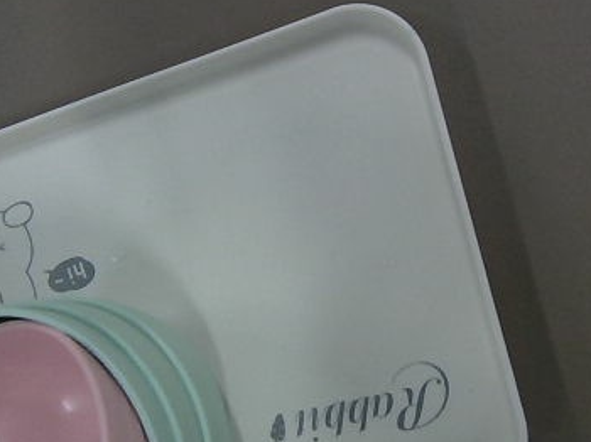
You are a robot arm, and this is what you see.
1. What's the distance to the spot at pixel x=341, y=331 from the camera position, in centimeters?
35
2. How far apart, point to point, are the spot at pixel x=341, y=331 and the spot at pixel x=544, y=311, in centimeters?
9
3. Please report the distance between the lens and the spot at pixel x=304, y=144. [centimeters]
35
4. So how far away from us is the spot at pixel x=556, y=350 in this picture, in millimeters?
316
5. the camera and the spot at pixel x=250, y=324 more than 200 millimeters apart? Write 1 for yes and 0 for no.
1
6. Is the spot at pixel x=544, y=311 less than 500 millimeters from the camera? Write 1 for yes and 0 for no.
1
